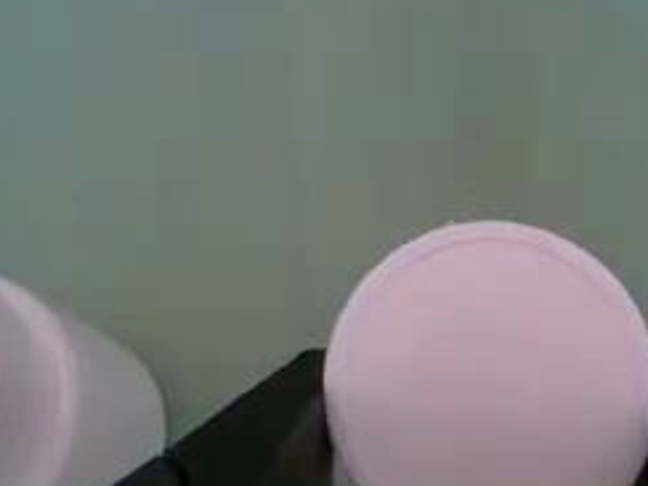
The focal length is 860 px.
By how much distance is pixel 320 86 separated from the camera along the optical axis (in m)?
0.187

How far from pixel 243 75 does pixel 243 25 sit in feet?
0.041

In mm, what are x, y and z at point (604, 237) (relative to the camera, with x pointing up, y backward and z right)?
(1, -174, 58)

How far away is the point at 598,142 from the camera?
18.0 cm

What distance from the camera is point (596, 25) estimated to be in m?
0.188

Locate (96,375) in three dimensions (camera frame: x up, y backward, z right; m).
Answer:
(-0.020, -0.131, -0.034)

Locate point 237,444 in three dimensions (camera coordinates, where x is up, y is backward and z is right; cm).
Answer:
(-1.8, -7.7, -0.8)

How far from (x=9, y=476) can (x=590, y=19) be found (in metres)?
0.149

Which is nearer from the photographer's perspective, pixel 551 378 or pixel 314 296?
pixel 551 378

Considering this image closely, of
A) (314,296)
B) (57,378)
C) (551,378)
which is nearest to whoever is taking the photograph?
(551,378)

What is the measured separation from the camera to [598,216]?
0.574ft

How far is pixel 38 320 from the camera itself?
0.118m

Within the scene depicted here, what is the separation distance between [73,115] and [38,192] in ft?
0.061

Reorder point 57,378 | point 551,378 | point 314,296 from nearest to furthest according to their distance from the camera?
point 551,378
point 57,378
point 314,296

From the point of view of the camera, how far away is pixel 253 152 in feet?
0.604

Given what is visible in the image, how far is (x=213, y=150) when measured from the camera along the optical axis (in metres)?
0.185

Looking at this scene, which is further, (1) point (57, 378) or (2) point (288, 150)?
(2) point (288, 150)

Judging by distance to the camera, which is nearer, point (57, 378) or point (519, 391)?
point (519, 391)

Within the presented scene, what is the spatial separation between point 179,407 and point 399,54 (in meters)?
0.088

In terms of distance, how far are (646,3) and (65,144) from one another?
5.19 inches

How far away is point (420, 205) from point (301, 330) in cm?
3.6

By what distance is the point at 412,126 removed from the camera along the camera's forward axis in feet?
0.602

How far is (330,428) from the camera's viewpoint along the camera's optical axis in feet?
0.315
